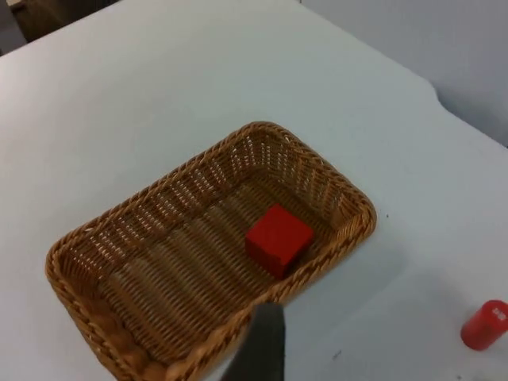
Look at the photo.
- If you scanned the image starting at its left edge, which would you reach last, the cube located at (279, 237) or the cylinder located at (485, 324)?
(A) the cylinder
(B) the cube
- (A) the cylinder
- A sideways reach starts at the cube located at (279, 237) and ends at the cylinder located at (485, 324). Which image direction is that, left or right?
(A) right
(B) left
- (A) right
